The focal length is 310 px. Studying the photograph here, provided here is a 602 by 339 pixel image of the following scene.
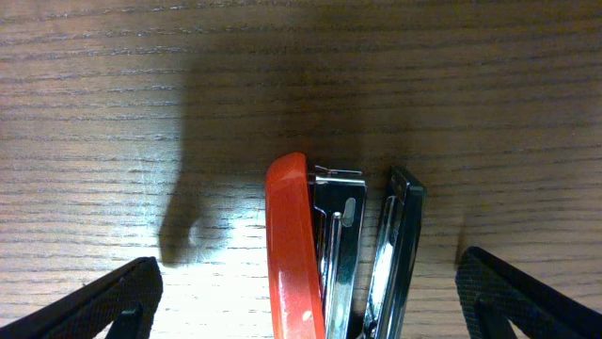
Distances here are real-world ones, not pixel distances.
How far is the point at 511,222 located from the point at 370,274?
4.8 cm

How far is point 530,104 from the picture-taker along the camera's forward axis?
0.085 m

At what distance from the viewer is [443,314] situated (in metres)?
0.108

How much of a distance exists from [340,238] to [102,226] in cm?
8.0

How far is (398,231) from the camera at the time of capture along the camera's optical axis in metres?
0.082

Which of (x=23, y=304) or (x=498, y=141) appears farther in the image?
(x=23, y=304)

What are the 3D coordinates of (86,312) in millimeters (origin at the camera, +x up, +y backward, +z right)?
(-31, -65, -45)

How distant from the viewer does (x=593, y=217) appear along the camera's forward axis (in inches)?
3.71

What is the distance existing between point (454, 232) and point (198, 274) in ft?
0.287

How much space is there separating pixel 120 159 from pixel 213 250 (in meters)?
0.041

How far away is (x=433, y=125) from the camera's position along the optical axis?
0.088 meters

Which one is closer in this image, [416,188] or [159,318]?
[416,188]

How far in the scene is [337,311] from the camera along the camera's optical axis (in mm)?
90

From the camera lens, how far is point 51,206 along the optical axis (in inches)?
3.98

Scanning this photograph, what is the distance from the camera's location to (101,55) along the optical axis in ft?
0.281

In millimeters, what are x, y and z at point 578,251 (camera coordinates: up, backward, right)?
(-27, -98, 91)

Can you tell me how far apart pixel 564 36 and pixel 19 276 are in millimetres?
189

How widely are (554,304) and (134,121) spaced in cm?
11.3

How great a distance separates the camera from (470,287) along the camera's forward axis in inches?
3.48

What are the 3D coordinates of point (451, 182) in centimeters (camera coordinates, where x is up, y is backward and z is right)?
(-0.4, -9.3, 4.7)

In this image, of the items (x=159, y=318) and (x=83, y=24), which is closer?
(x=83, y=24)
